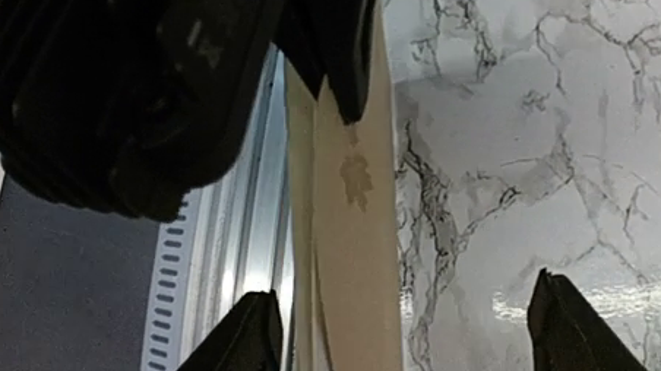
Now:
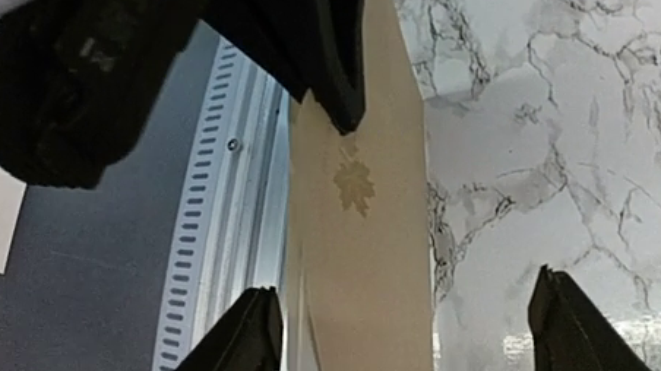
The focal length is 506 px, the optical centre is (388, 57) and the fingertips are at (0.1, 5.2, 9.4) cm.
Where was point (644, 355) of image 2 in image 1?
[644, 355]
